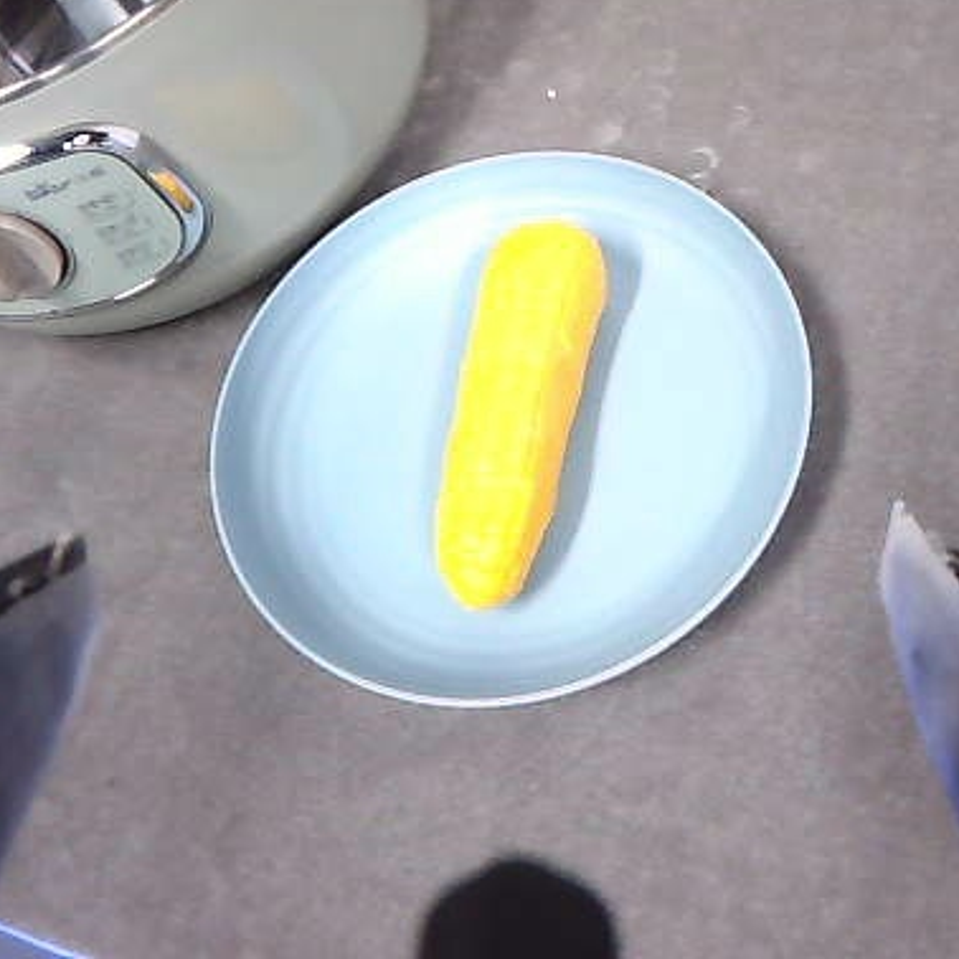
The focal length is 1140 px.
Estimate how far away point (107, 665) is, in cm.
38.1
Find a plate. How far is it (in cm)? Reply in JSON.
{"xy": [696, 287], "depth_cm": 38.8}
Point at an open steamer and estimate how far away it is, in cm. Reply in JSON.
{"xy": [262, 69], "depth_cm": 37.2}
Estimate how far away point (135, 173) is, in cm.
36.0
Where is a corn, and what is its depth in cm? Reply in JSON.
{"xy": [523, 412], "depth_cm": 34.7}
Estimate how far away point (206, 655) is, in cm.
37.4
